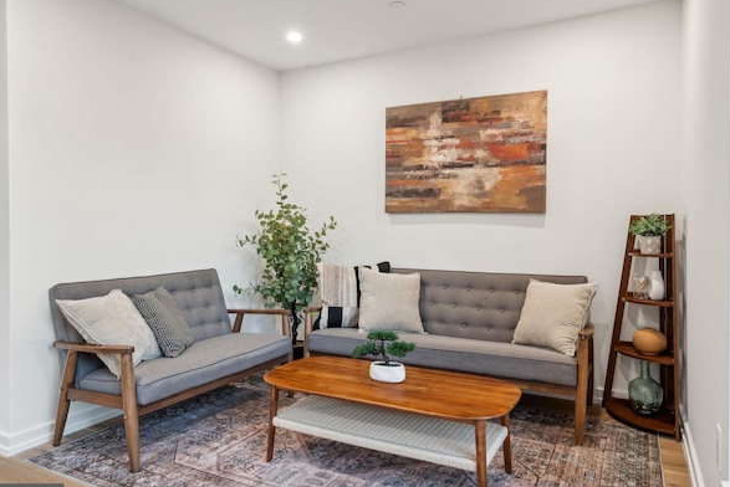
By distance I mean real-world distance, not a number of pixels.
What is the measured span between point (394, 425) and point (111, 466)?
1486mm

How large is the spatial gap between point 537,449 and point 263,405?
1.84 m

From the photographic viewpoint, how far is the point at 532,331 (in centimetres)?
310

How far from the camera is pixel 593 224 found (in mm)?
3425

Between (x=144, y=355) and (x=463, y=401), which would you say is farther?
(x=144, y=355)

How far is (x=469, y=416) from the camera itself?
2.00 metres

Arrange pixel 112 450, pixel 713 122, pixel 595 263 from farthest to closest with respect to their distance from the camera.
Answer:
1. pixel 595 263
2. pixel 112 450
3. pixel 713 122

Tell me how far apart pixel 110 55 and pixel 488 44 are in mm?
2710

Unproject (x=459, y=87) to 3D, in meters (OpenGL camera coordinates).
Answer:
(0.76, 1.26, -3.90)

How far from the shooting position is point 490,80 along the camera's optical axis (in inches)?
149

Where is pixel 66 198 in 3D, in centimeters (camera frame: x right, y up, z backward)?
(-181, 28, -300)

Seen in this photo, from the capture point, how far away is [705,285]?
6.61ft

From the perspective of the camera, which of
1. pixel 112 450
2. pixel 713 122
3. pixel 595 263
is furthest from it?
pixel 595 263

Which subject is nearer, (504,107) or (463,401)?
(463,401)

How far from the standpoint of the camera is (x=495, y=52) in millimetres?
3748

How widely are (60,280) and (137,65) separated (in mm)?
1560

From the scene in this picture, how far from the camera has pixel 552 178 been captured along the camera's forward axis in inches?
140

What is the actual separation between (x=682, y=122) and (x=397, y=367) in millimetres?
2438

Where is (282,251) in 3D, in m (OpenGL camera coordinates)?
(-0.69, -0.07, -4.13)

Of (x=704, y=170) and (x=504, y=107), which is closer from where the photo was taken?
(x=704, y=170)

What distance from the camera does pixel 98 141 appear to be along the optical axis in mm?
3190

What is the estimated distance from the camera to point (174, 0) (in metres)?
3.29

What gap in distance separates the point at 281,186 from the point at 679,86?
10.3 feet
